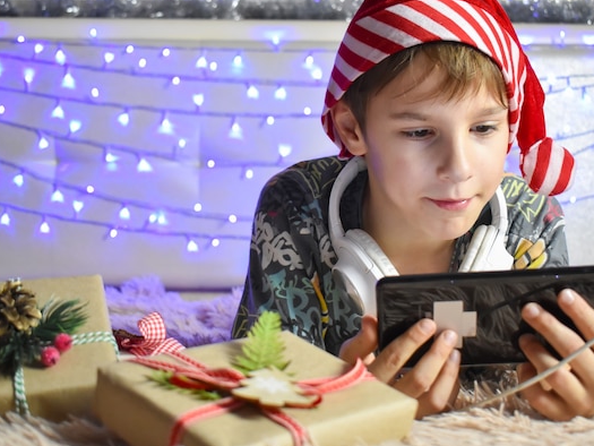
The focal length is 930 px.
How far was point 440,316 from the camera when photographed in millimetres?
878

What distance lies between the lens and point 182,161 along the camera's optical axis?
196 centimetres

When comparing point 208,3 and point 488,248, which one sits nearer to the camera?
point 488,248

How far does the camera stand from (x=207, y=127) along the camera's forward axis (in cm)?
197

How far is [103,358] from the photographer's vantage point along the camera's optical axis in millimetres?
906

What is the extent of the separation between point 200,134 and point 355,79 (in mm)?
883

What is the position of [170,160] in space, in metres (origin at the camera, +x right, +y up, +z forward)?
(-0.27, 0.13, 1.96)

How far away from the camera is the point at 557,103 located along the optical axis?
2060 mm

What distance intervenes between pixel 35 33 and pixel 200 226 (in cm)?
53

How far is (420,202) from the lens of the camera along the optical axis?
1074 millimetres

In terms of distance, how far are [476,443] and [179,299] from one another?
3.56 ft

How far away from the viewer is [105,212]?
6.39 feet

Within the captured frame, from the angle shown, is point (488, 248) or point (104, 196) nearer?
point (488, 248)

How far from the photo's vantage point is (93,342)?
3.05ft

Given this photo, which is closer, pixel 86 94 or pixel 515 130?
pixel 515 130

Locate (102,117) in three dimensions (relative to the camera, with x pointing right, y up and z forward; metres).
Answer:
(-0.41, 0.22, 1.94)

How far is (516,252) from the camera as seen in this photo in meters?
1.20

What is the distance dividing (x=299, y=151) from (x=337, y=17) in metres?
0.31

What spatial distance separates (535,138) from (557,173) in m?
0.07

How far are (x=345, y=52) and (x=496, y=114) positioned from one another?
0.20 meters

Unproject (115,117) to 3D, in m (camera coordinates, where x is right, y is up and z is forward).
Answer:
(-0.38, 0.22, 1.94)
